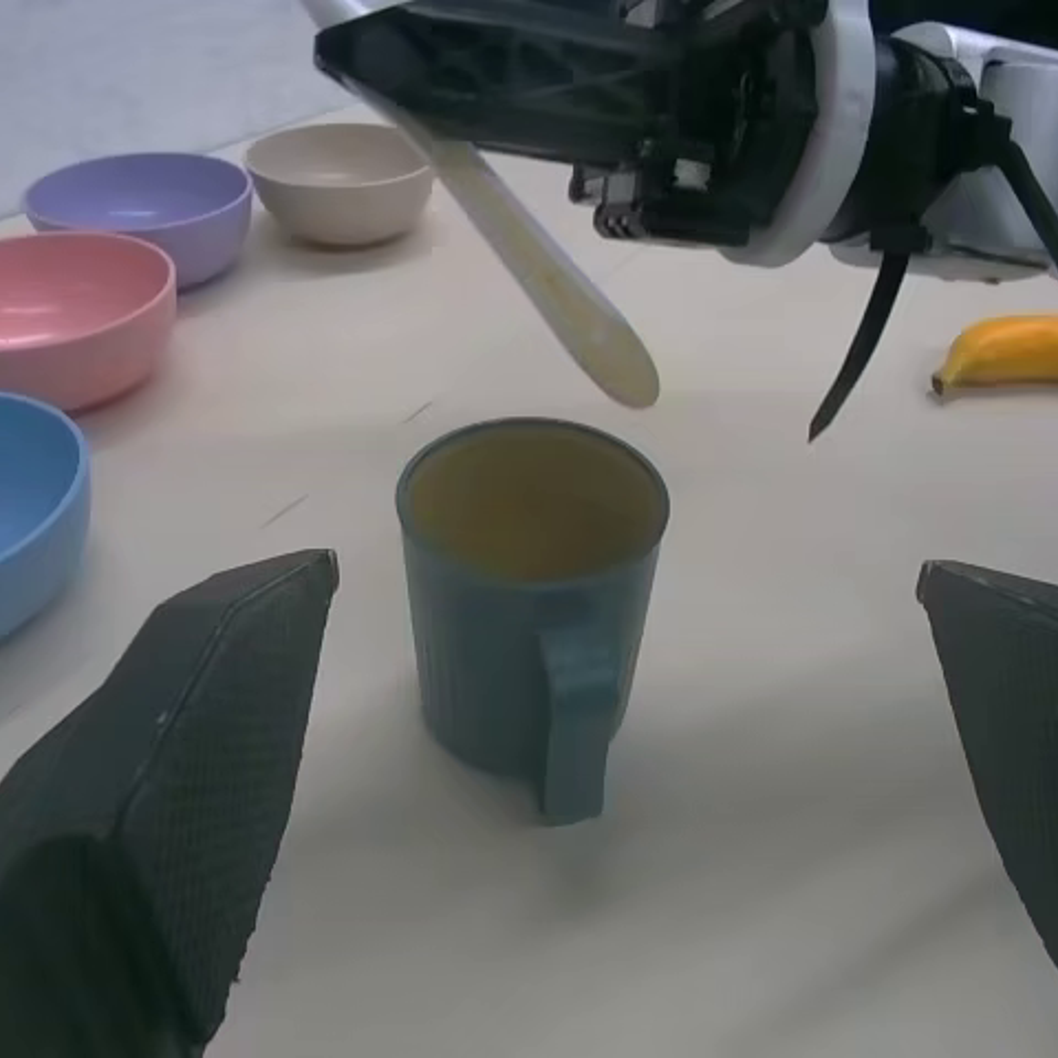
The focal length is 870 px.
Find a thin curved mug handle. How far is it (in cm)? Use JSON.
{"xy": [580, 666], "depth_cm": 23.9}
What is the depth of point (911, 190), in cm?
20.5
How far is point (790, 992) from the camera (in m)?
0.23
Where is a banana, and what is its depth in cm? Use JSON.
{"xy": [1001, 351], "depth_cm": 46.5}
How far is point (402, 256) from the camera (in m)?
0.56
